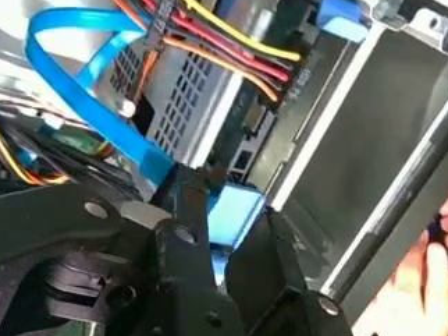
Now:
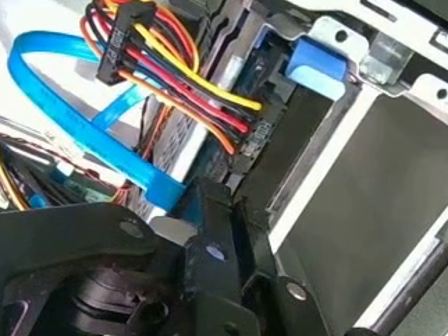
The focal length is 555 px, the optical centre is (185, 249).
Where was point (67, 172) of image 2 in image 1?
[56, 125]
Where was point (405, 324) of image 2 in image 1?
[405, 217]
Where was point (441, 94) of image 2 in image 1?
[433, 23]
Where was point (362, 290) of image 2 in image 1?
[356, 190]
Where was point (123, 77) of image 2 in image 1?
[165, 42]
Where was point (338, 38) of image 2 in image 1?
out of view
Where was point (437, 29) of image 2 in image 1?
out of view
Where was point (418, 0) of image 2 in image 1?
out of view
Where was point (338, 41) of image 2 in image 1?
out of view
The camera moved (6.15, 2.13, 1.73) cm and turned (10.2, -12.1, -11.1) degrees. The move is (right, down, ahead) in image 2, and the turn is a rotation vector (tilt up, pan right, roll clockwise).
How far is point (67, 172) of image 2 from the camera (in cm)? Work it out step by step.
Same point in image 1: (56, 125)
Lens distortion: small
Without the rotation = (56, 125) rotated by (-10.2, 12.1, 11.1) degrees = (192, 217)
Parallax in x = 192 - 67 = 125 px
Pixels from centre = 192 - 185 = 7 px
Depth = (focal length * move right - pixels from centre * move ahead) / parallax = (555 * 6.15 - 7 * 1.73) / 125 = (3413.25 - 12.11) / 125 = 3401.14 / 125 = 27.2 cm
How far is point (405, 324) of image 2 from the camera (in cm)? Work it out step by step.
Same point in image 1: (405, 217)
Lens distortion: small
Without the rotation = (405, 217) rotated by (-10.2, 12.1, 11.1) degrees = (551, 379)
Parallax in x = 551 - 405 = 146 px
Pixels from centre = 551 - 185 = 366 px
Depth = (focal length * move right - pixels from centre * move ahead) / parallax = (555 * 6.15 - 366 * 1.73) / 146 = (3413.25 - 633.18) / 146 = 2780.07 / 146 = 19.0 cm
